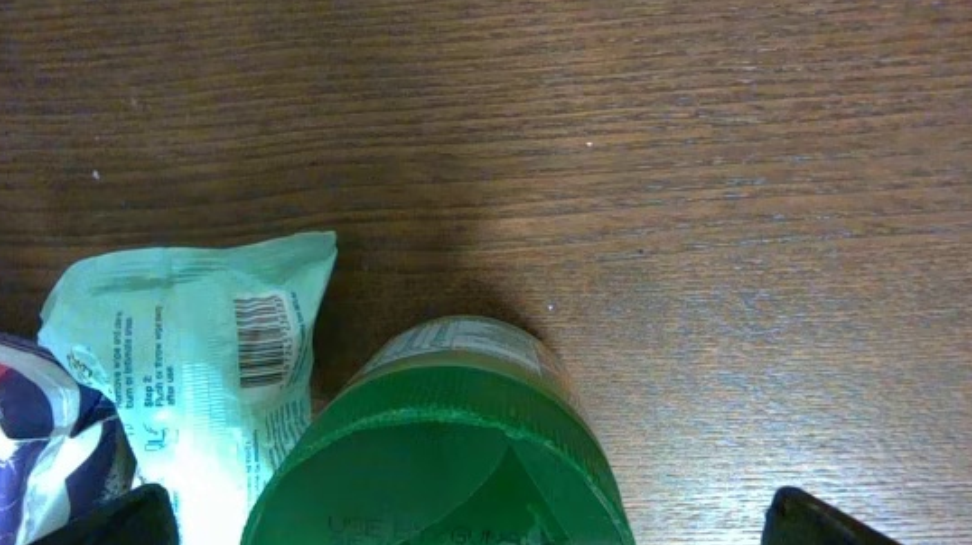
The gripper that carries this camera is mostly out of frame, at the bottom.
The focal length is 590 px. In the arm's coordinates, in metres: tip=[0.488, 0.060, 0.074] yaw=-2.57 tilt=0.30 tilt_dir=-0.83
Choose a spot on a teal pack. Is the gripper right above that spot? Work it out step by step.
Teal pack: pixel (176, 323)
Spot straight below the gripper: (461, 519)
Error right in the picture ≈ -0.068 m
Error up in the picture ≈ 0.026 m
Picture right, in the arm's axes = (cos(yaw), sin(yaw)) = (cos(-2.57), sin(-2.57)) = (-0.841, -0.541)
Picture up, in the arm's axes = (-sin(yaw), cos(yaw)) = (0.541, -0.841)
Move = error right * picture right + error up * picture up = -0.068 * (-0.841, -0.541) + 0.026 * (0.541, -0.841) = (0.071, 0.015) m
Target = tip + move = (0.488, 0.060) + (0.071, 0.015) = (0.559, 0.075) m
Distance to move = sqrt(0.071^2 + 0.015^2) = 0.073 m
Lined up (within 0.02 m)? 0.073 >= 0.02, so no
